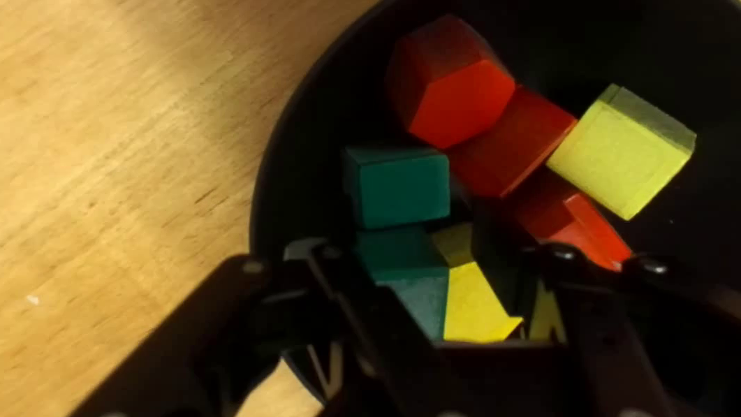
Straight-line distance, the duller yellow block seen at (624, 150) to the green block seen at (394, 177)? Reply in plain English.
=> My estimate is 0.08m.
Estimate the duller yellow block seen at (624, 150)'s real width, not how big it looks in the image. Reply in plain English.
=> 0.03m
What's the distance to the duller yellow block seen at (624, 150) from the camera position? Reply in plain English.
=> Approximately 0.17m.
